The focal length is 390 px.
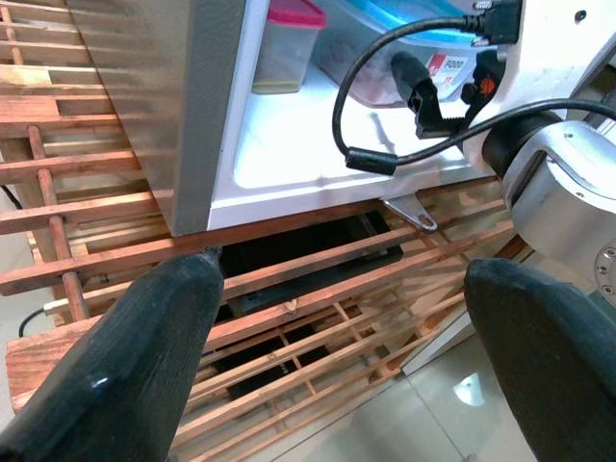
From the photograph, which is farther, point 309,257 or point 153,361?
point 309,257

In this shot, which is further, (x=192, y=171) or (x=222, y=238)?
(x=222, y=238)

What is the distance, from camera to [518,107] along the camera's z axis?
0.23 meters

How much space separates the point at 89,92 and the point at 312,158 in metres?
0.19

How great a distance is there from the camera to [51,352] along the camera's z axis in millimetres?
175

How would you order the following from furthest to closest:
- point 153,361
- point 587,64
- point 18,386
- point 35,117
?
point 35,117, point 587,64, point 18,386, point 153,361

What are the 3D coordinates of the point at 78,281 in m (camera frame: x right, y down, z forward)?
(-0.122, 0.027, 0.202)

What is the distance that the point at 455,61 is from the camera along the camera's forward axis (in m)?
0.36

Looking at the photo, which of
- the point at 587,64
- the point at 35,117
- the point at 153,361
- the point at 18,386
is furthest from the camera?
the point at 35,117

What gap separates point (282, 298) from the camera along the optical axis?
0.915ft

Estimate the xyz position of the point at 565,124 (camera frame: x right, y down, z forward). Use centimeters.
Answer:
(13.8, -5.8, 21.3)

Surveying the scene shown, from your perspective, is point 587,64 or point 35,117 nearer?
point 587,64

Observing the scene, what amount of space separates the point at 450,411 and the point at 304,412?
1.156ft

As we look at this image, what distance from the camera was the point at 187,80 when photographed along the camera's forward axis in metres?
0.16

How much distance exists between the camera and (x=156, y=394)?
6.5 cm

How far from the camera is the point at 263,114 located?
0.30 meters

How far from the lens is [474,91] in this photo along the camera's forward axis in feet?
0.80

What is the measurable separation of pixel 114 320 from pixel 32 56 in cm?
37.6

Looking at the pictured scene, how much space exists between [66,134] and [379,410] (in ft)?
2.68

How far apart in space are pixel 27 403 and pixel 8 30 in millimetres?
420

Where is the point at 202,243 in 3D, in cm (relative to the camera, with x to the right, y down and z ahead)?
(-6.9, 0.8, 24.5)

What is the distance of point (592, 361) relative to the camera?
0.06 metres

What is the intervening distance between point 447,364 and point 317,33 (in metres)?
0.90
